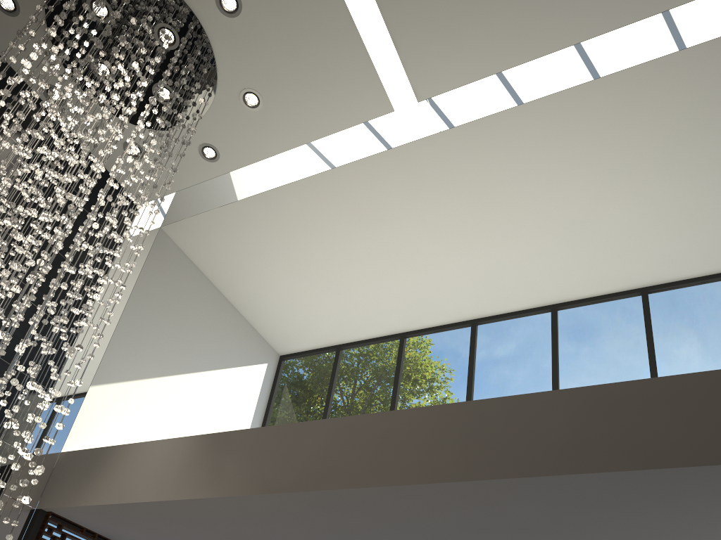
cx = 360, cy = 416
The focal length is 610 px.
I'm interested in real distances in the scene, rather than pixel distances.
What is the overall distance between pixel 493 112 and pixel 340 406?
3500 mm

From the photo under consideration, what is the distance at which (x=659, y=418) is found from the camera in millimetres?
2874

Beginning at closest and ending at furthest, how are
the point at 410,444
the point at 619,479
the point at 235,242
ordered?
the point at 619,479
the point at 410,444
the point at 235,242

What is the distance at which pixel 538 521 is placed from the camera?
3479 millimetres

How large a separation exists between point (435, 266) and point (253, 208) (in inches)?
74.5

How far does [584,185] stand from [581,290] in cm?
131

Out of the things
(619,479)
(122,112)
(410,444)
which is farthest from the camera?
(122,112)

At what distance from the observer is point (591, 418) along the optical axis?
9.95 ft

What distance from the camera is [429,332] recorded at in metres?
7.03

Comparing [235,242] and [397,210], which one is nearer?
[397,210]

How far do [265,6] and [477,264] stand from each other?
2.93 metres

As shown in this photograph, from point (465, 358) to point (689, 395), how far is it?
3797 millimetres

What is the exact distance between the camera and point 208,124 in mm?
5157

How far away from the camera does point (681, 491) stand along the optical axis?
2.91 meters

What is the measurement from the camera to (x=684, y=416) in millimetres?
2827

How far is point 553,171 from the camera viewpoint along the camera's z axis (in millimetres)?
5068

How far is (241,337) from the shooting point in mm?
7306

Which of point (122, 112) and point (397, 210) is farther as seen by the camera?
point (397, 210)

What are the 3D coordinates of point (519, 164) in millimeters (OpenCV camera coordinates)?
(1329, -2092, 5058)

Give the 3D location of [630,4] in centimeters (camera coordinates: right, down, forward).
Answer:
(175, -267, 394)

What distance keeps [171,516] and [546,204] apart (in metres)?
4.09

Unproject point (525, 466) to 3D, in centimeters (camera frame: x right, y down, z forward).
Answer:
(83, 26, 305)

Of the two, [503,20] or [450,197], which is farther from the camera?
[450,197]
